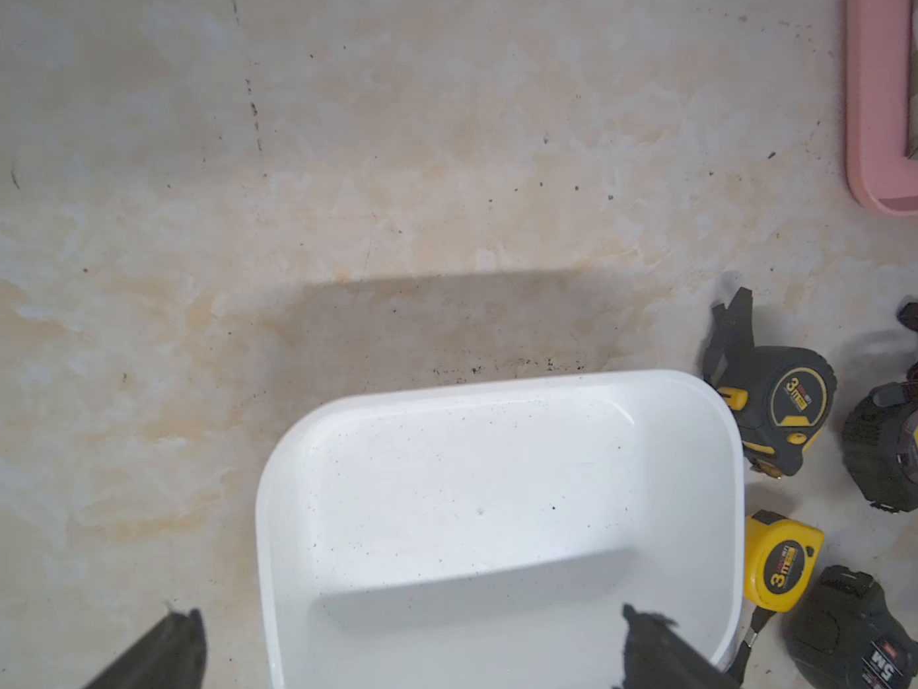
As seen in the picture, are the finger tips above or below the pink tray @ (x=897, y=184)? Below.
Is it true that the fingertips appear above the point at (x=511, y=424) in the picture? No.
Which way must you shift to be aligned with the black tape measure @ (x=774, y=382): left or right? Right.
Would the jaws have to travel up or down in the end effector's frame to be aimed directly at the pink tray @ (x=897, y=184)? Up.
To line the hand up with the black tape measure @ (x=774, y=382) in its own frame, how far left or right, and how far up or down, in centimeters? Right: 22.3 centimeters / down: 3.3 centimeters.
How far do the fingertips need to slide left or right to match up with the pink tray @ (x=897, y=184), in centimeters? Right: 32.8 centimeters.
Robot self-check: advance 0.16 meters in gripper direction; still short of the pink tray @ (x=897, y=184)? Yes.
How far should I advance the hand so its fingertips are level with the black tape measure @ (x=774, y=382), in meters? 0.169 meters.
